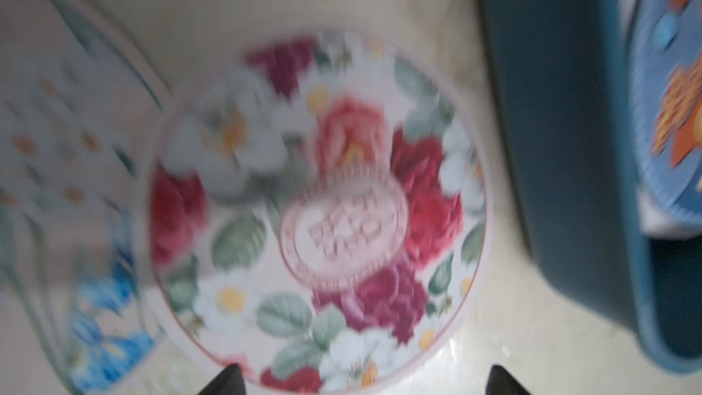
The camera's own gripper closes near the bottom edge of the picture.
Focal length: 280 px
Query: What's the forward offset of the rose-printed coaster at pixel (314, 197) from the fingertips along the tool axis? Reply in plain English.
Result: Approx. 2.3 in.
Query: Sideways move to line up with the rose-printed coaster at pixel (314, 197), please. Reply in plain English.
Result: It's 1.2 in to the left.
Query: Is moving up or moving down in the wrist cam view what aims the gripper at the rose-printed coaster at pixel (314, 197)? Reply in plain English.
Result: Nudge it up.
